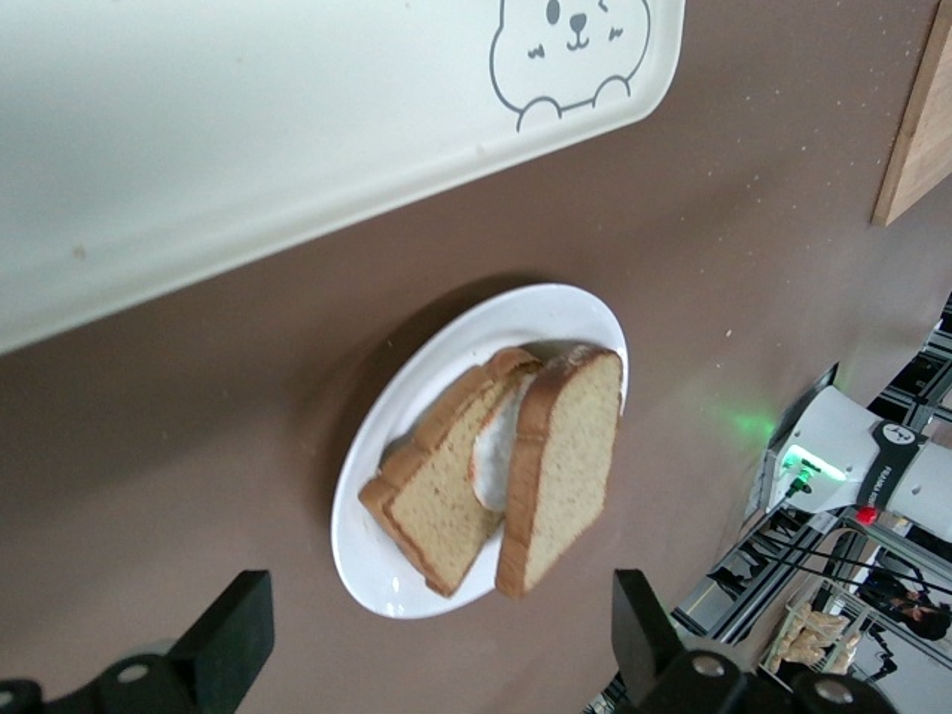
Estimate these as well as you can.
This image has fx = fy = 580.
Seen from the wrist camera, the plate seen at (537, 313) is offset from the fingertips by 42mm to the right.
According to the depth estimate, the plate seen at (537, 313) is 321mm from the camera.
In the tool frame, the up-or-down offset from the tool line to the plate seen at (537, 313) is 76mm up.
